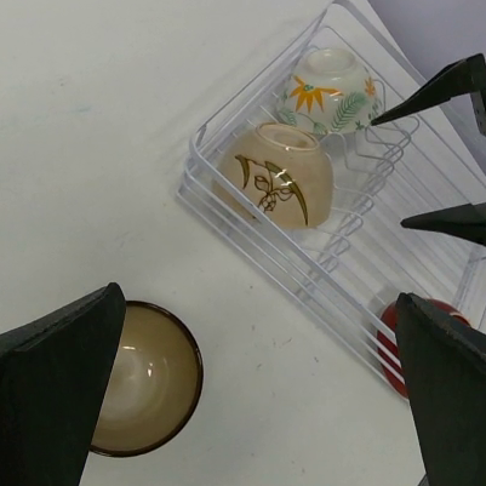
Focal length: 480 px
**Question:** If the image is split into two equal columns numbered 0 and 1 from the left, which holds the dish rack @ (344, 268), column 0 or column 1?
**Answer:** column 1

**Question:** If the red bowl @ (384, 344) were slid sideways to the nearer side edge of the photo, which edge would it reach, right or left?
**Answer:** right

